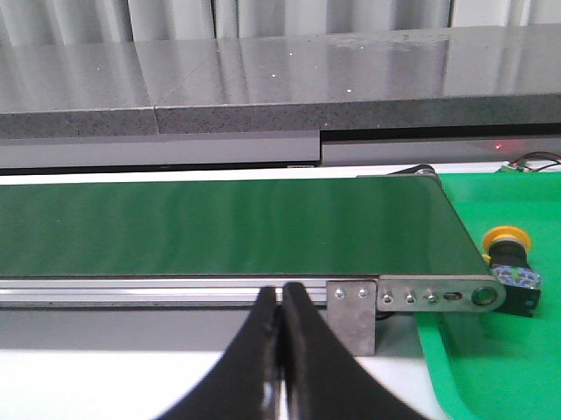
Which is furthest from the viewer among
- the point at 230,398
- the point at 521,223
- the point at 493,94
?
the point at 493,94

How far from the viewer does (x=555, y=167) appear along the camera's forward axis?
1.825 ft

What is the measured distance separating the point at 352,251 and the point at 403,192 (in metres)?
0.105

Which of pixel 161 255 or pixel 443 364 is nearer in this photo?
pixel 443 364

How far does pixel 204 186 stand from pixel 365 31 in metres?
0.815

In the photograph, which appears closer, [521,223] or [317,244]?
[317,244]

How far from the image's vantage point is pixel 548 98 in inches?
21.30

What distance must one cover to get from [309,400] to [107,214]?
1.162 feet

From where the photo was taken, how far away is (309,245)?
1.067ft

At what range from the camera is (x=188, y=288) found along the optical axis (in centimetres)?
30.4

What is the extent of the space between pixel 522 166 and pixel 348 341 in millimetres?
391

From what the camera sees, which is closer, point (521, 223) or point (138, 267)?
point (138, 267)

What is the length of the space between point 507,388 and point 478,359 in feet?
0.085

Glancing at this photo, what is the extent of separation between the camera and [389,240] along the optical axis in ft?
1.065

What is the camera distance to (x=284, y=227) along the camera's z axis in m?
0.350

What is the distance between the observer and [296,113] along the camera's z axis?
0.566 m

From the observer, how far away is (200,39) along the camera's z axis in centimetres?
103.8

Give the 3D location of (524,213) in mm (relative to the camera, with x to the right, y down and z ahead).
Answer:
(267, 14, 471)

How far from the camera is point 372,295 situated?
0.292 metres

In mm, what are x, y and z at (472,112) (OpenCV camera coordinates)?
(248, -111, 553)

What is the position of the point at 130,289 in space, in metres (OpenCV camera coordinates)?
(-0.105, 0.063, 0.307)

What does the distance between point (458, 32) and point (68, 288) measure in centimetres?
96.0

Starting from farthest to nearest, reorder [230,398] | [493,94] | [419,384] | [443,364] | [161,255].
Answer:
[493,94], [161,255], [419,384], [443,364], [230,398]
